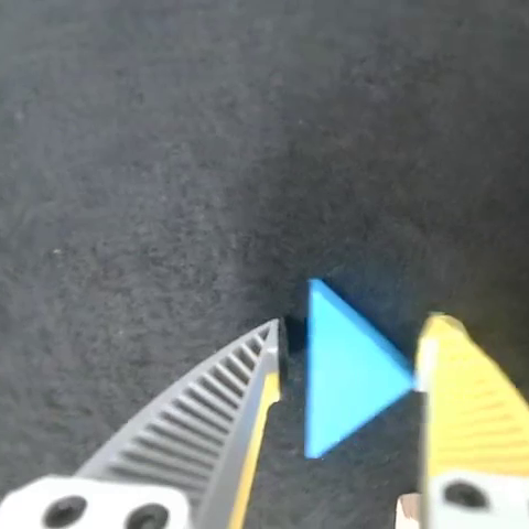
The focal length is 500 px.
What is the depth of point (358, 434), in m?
0.118
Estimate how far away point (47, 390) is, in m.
0.111
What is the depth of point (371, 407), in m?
0.112
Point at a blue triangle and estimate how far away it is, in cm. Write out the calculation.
Position in the image: (344, 368)
Edges: (305, 368), (412, 370)
Apparent size = √((412 − 305)² + (370 − 368)²) = 107 px
Actual size ≈ 2.3 cm
Distance = focal length × actual size ÷ apparent size = 500 × 2.3 ÷ 107 = 10.7 cm
